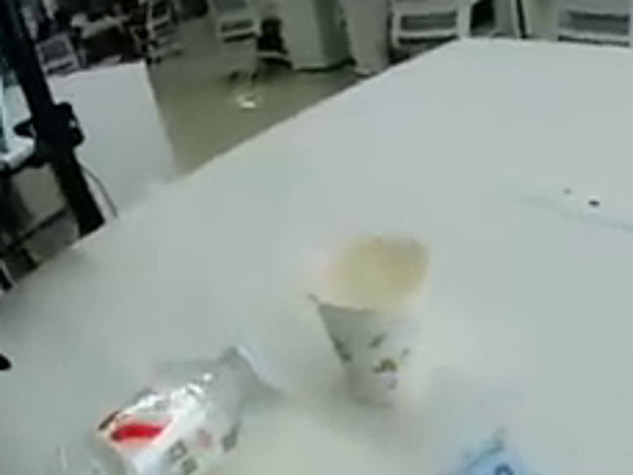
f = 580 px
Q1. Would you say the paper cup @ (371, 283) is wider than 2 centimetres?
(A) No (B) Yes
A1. (B)

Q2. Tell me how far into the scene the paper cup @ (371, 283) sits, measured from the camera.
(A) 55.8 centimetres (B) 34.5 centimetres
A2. (B)

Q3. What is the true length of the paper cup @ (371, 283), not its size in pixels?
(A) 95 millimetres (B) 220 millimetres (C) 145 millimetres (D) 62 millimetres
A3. (A)

